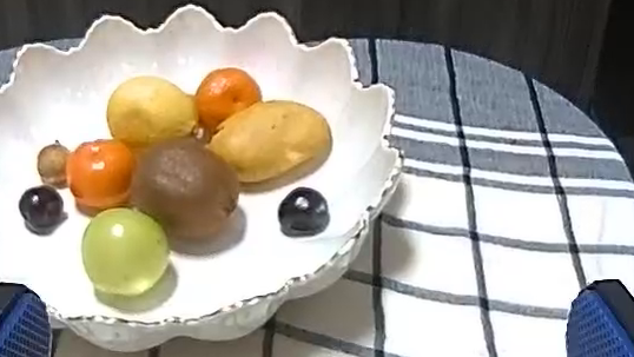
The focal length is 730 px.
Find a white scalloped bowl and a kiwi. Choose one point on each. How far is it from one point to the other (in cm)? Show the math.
White scalloped bowl: at (259, 251), depth ≈ 41.9 cm
Kiwi: at (187, 187), depth ≈ 40.3 cm
Offset in the image plane ≈ 5.6 cm
Depth offset = 41.9 - 40.3 = 1.6 cm
Total distance = sqrt(offset in the image plane^2 + depth offset^2) = sqrt(5.6^2 + 1.6^2) = 5.8 cm
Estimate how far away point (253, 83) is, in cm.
49.9
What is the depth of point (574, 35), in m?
1.04
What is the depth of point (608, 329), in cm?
9.5
